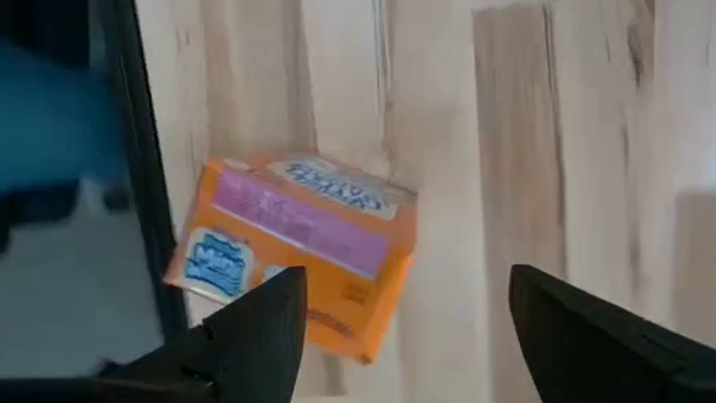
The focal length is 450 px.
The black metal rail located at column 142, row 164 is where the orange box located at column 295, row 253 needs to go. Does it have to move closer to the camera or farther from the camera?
farther

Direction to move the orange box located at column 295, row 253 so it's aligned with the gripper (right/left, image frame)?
right

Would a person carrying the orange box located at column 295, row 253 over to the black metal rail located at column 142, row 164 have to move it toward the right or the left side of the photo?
left

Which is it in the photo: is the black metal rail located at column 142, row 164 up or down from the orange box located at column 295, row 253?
up

